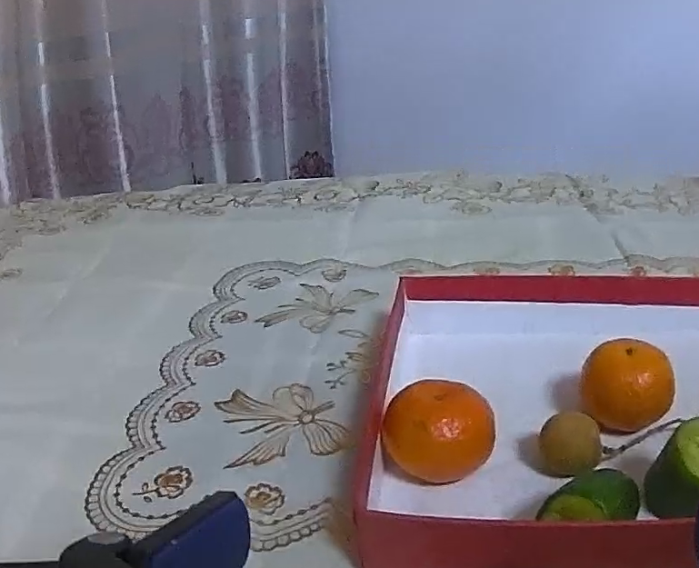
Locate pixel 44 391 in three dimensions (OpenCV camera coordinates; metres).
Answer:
(-0.175, 0.056, 0.354)

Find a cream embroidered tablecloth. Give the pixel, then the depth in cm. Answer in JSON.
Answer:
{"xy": [130, 340], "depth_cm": 40.4}

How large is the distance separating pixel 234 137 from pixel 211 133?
0.221 ft

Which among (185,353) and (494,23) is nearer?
(185,353)

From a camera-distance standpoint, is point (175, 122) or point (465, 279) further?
point (175, 122)

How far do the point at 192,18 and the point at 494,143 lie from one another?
0.610 metres

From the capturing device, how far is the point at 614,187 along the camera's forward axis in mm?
641

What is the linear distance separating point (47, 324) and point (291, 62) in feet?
3.452

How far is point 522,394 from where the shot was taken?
31.6cm

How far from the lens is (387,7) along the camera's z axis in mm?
1258

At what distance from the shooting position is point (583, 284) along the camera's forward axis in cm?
36.0

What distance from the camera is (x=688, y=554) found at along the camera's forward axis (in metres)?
0.193

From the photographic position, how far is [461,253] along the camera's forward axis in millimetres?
499

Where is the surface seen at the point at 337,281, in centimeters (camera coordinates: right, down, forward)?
(-0.8, -0.2, 46.2)

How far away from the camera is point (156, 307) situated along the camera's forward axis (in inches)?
17.48

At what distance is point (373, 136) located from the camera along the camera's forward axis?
1.379 meters

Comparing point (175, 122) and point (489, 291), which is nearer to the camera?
point (489, 291)

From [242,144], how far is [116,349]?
95.6 centimetres
